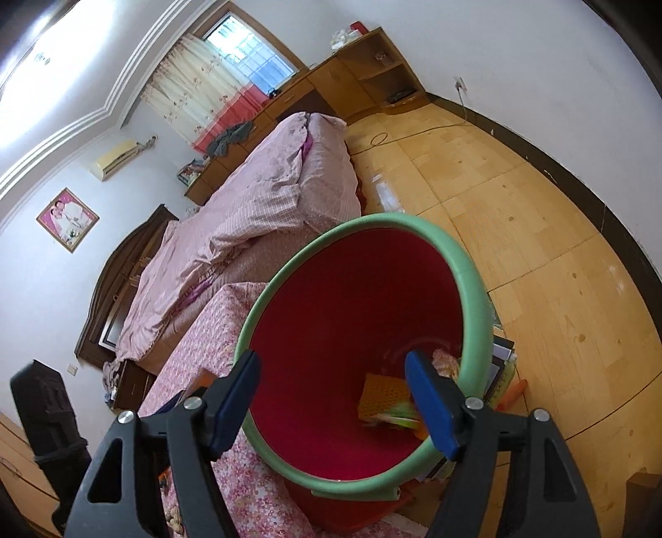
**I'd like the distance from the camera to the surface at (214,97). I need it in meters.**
2.281 m

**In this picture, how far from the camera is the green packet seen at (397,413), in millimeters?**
317 mm

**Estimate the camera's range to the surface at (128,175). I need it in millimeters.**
2269 mm

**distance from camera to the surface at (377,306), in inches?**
13.0 in

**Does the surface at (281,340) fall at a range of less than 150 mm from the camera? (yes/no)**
no

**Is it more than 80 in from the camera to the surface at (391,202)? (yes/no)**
no

